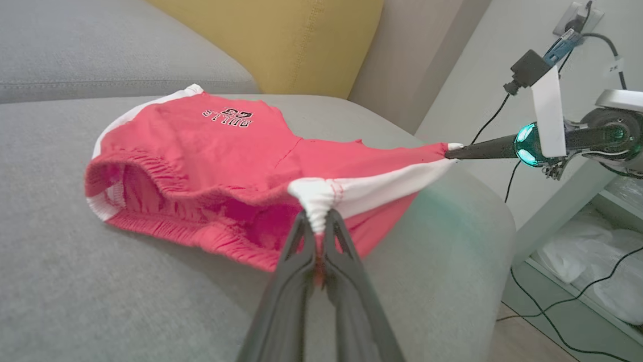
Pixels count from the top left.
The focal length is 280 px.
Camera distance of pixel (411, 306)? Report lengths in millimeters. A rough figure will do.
It's 245 mm away.
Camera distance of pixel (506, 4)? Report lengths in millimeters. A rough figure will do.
It's 888 mm away.
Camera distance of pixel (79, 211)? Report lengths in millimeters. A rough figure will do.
It's 183 mm away.
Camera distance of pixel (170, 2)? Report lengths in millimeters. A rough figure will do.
It's 937 mm away.
